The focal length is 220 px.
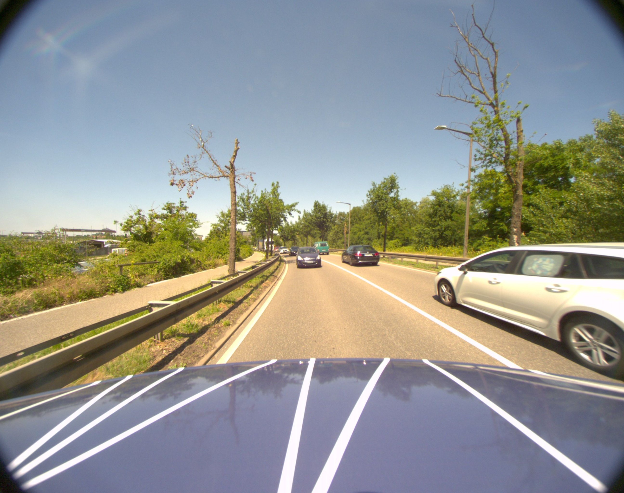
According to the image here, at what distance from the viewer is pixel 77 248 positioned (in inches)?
302

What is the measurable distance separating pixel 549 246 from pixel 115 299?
21.3m

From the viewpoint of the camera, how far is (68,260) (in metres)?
7.34

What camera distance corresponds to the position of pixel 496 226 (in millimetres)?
22484

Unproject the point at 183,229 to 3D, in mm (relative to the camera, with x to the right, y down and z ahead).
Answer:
(-8483, -1249, 14318)

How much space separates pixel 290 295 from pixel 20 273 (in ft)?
22.1

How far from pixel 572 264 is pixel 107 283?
9.98 m

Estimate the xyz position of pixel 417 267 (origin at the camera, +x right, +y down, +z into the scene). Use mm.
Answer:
(6103, 1086, 12819)

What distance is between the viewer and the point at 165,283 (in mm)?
8918

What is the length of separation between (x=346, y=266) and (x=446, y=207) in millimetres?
22958

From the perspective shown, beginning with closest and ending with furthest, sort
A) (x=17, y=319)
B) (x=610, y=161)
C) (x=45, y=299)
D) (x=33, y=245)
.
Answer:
(x=17, y=319), (x=45, y=299), (x=33, y=245), (x=610, y=161)

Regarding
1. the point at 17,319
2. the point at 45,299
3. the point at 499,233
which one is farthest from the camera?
the point at 499,233

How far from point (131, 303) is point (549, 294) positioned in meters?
8.62

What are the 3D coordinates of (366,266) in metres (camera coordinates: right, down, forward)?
(3.80, 1.25, 15.69)

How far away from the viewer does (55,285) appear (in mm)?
5584

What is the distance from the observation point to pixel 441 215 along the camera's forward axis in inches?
1202

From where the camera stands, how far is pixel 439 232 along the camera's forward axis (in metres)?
30.2

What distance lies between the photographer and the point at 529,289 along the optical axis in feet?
10.8

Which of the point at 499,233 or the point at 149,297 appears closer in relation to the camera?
the point at 149,297

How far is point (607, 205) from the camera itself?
839 centimetres

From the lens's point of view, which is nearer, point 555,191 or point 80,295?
point 80,295

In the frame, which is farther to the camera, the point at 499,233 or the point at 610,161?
the point at 499,233

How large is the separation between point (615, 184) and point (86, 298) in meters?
19.7
